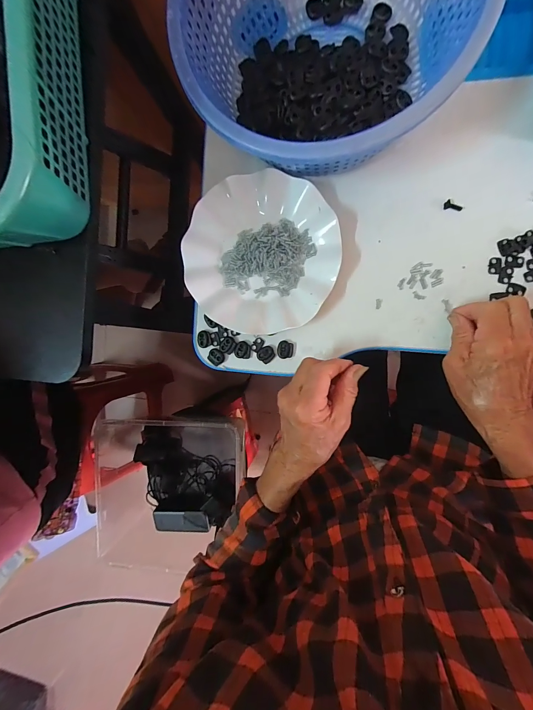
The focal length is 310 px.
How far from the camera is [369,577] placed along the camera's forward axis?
27.8 centimetres

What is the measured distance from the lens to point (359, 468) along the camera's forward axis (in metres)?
0.415

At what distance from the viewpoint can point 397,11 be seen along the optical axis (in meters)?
0.335

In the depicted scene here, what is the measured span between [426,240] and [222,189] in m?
0.240

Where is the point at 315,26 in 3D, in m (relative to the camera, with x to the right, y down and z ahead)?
(0.057, -0.382, 0.355)

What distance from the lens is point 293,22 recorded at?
1.191 feet

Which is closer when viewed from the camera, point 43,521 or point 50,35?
point 50,35

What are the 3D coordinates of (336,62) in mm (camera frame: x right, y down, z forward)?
(76, -316, 331)

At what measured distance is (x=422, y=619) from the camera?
0.216 m

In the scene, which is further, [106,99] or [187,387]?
[187,387]

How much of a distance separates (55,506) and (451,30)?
89.9cm

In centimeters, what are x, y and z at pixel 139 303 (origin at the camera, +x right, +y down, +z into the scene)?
(-18.3, -7.4, 43.8)

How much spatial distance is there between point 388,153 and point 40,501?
29.41 inches

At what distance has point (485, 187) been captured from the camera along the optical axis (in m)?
0.328

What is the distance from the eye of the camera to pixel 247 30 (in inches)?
14.13

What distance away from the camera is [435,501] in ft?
1.243

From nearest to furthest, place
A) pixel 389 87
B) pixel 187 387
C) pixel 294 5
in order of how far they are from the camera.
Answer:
pixel 389 87
pixel 294 5
pixel 187 387

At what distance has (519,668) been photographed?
195mm

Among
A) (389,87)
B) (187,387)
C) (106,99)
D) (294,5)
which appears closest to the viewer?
(389,87)

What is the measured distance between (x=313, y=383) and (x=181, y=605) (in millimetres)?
259

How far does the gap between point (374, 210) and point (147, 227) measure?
1186 mm

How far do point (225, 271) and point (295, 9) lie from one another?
1.037 feet

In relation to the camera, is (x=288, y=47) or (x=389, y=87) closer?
(x=389, y=87)
